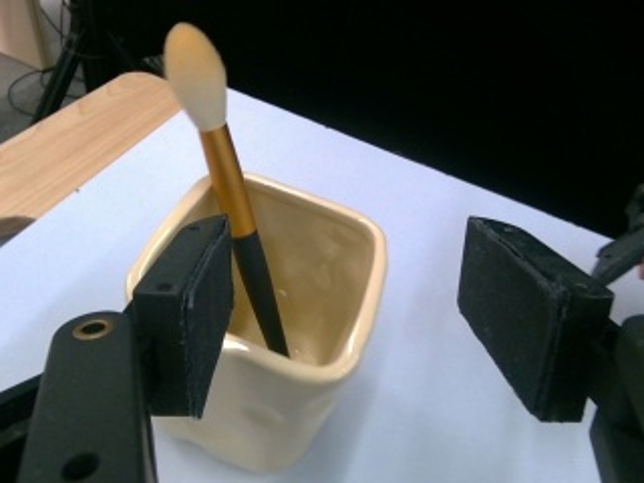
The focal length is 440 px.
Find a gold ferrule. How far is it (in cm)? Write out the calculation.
Position in the image: (222, 159)
Edge pixels: (214, 130), (242, 235)
Size in pixels = √((242 − 214)² + (235 − 130)²) = 109 px
Actual size ≈ 4.4 cm
Depth = focal length × actual size / size in pixels = 440 × 4.4 / 109 = 17.8 cm
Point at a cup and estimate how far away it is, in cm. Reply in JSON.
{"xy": [272, 391], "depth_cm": 14.2}
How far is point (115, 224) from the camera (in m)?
0.301
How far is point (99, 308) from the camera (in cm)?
25.7
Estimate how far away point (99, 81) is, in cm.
133.4
